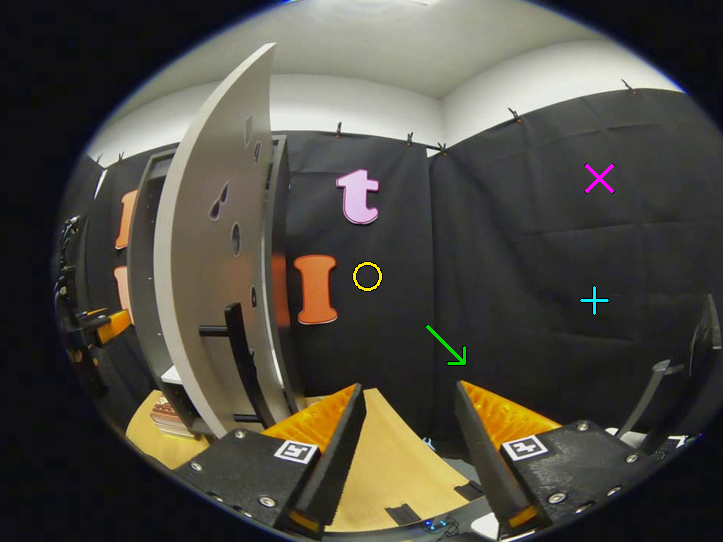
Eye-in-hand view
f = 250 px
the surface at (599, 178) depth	0.375 meters
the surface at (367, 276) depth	1.095 meters
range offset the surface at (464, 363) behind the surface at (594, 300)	0.550 meters
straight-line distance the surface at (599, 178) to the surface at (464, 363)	1.033 meters
